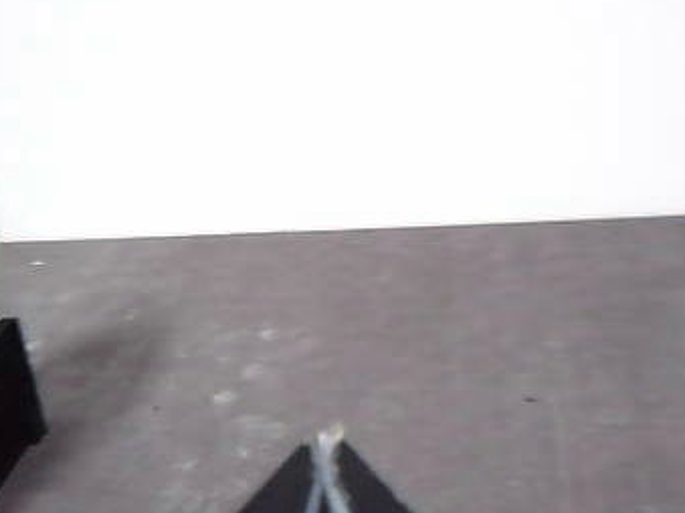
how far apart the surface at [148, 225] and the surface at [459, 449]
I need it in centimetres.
It comes to 42.2 centimetres.

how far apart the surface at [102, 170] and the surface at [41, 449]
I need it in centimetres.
It comes to 33.9 centimetres.

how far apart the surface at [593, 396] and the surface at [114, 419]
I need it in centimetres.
It comes to 28.4 centimetres.

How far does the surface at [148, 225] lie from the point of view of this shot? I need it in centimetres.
Its depth is about 81.5 centimetres.

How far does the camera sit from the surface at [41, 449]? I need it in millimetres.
About 517 millimetres from the camera.

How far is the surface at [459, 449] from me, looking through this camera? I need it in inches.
Close to 19.4 inches.

